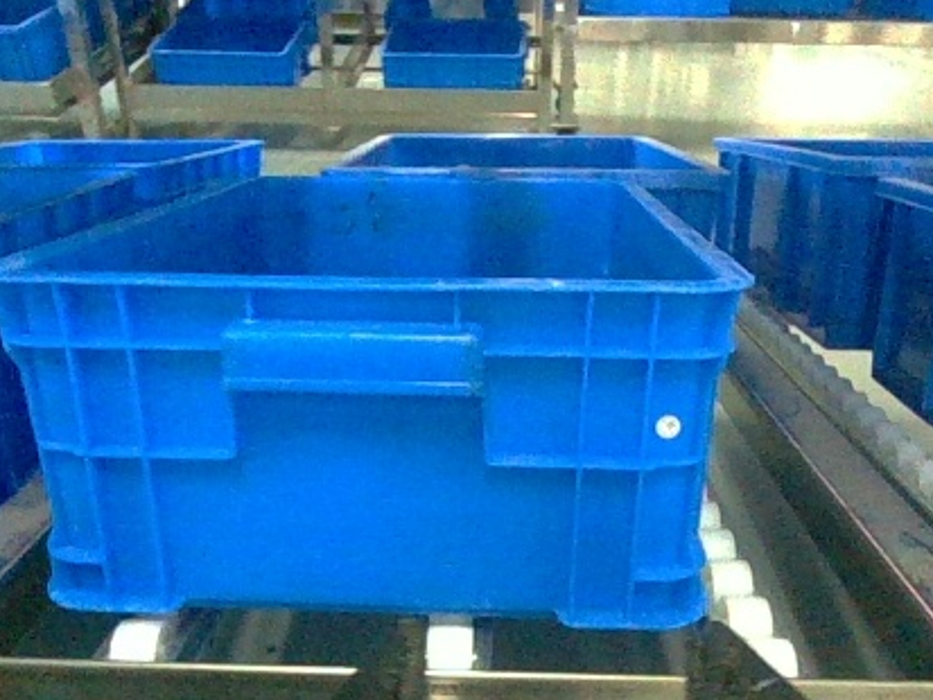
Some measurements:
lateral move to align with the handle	Left 0.089 m
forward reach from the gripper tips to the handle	0.250 m
